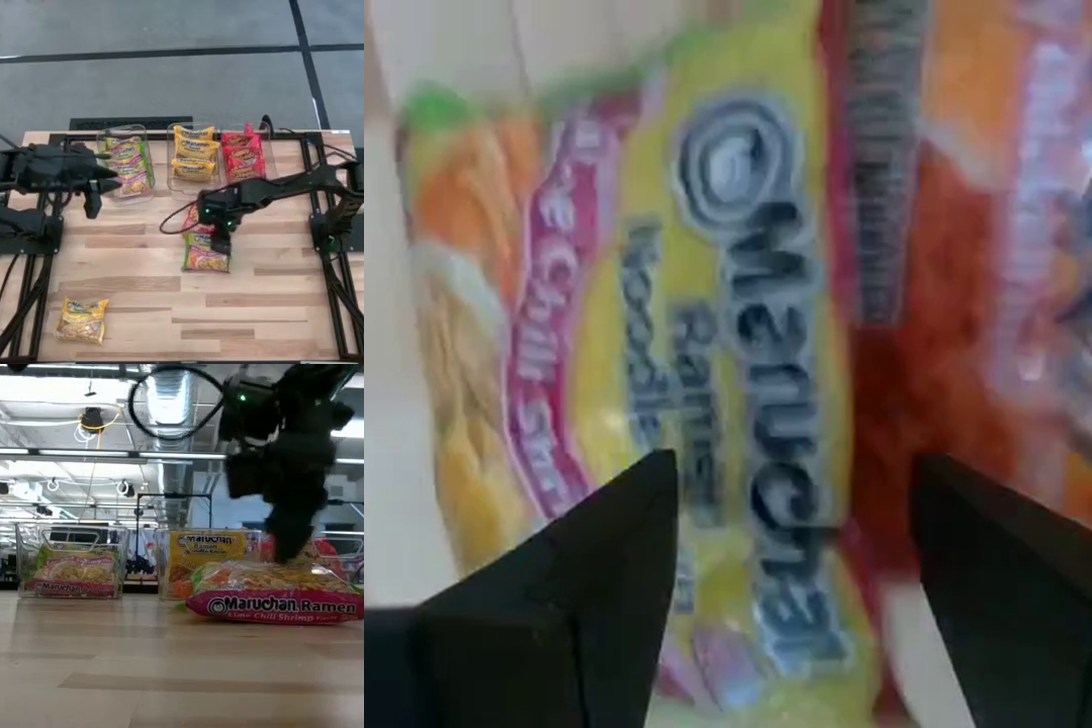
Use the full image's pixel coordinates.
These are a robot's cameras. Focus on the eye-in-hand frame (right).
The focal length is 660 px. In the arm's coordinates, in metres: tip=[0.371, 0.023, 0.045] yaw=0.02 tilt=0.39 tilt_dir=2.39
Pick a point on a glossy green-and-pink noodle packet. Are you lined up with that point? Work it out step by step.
Glossy green-and-pink noodle packet: pixel (686, 365)
Where the gripper would land: (796, 478)
Error right in the picture ~ -0.018 m
Error up in the picture ~ 0.018 m
Picture right, in the arm's axes = (cos(yaw), sin(yaw)) = (cos(0.02), sin(0.02)) = (1.000, 0.020)
Picture up, in the arm's axes = (-sin(yaw), cos(yaw)) = (-0.020, 1.000)
Move = error right * picture right + error up * picture up = -0.018 * (1.000, 0.020) + 0.018 * (-0.020, 1.000) = (-0.018, 0.018) m
Target = tip + move = (0.371, 0.023) + (-0.018, 0.018) = (0.353, 0.041) m
Length of the move = sqrt((-0.018)**2 + 0.018**2) = 0.025 m
Lined up (within 0.02 m)? 0.025 >= 0.02, so no
